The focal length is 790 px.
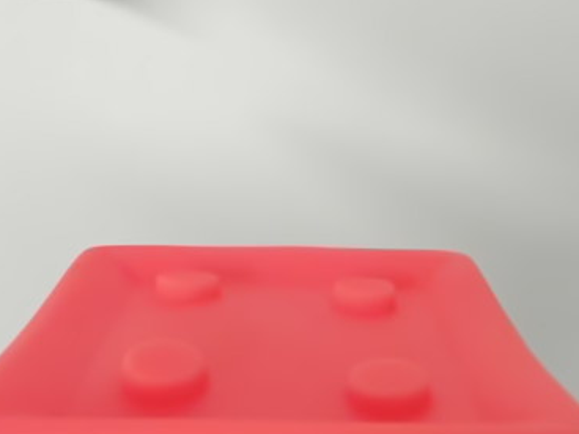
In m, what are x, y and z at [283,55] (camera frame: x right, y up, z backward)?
(-0.002, 0.047, -0.238)

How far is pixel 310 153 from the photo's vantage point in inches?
9.62

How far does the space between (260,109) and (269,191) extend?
25mm

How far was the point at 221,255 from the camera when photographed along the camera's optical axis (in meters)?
0.10

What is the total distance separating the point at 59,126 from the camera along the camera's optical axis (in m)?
0.24

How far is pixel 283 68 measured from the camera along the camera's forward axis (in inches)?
9.40

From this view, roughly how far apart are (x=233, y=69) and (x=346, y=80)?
0.03m

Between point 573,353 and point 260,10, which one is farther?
point 573,353

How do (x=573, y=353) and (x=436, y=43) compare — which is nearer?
(x=436, y=43)

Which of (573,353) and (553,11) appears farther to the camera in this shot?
(573,353)

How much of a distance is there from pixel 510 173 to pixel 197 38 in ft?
0.34

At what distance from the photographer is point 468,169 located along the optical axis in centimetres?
24.6

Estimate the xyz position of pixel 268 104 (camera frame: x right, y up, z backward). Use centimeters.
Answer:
(-0.6, 3.4, -24.1)

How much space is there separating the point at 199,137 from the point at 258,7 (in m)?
0.04

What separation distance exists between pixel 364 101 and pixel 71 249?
102mm

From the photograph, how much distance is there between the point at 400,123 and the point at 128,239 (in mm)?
91

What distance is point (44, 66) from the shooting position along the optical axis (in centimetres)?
23.8

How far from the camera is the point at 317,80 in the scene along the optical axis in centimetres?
24.0

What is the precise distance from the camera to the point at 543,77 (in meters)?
0.24

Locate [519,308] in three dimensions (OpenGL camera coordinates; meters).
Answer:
(0.074, -0.030, -0.256)

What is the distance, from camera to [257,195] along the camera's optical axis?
247 mm
